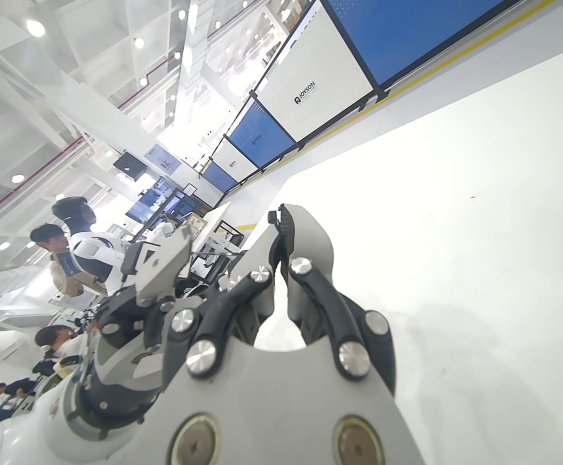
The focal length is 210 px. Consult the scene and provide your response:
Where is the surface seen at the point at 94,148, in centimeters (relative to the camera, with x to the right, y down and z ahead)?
(-415.4, -163.3, 421.9)

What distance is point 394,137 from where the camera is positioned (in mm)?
396

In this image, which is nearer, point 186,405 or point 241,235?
point 186,405

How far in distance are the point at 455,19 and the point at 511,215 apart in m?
2.207

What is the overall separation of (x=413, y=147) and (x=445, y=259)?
0.722ft

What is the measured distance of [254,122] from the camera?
2.978m

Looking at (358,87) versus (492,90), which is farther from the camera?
(358,87)

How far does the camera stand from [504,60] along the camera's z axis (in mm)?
1151

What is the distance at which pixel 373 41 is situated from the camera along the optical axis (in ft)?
5.719

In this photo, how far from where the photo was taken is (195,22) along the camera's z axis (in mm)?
3915

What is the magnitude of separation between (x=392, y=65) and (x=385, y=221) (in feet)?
7.410

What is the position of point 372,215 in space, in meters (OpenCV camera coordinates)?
(0.138, -0.013, 0.318)

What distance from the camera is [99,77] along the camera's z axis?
3.916 m

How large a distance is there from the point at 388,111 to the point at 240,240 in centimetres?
185.3

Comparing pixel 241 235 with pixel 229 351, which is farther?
pixel 241 235

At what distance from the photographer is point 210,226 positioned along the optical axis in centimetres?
162.1

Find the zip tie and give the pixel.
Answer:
[272,217]

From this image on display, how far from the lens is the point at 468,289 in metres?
0.178
